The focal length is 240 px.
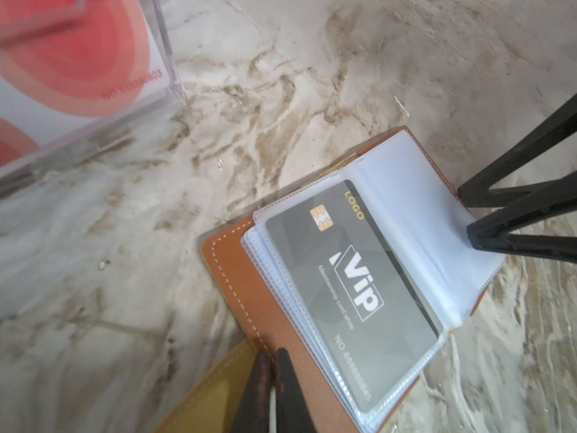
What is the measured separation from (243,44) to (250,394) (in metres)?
0.169

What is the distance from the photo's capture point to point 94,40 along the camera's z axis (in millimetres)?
87

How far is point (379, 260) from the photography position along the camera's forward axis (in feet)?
0.404

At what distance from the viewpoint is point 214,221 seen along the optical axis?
11.0 centimetres

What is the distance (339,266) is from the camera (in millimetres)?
115

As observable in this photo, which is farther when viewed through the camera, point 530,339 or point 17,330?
point 530,339

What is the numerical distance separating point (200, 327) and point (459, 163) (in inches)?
7.94

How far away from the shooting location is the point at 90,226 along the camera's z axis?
9.1cm

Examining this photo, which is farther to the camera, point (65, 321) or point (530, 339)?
point (530, 339)

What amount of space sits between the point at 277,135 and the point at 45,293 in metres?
0.120

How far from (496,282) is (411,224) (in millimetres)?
77

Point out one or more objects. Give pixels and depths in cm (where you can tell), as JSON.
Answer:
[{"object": "clear plastic case", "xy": [170, 60]}, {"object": "grey card", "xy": [349, 285], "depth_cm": 11.3}]

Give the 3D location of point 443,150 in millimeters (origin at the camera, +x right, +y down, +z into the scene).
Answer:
(112, -44, 189)

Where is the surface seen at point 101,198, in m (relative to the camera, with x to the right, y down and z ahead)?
(-0.077, -0.007, 0.096)

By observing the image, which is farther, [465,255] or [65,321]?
[465,255]

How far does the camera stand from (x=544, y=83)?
29.1 cm

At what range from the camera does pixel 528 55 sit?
30.0 centimetres

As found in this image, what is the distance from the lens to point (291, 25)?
174mm
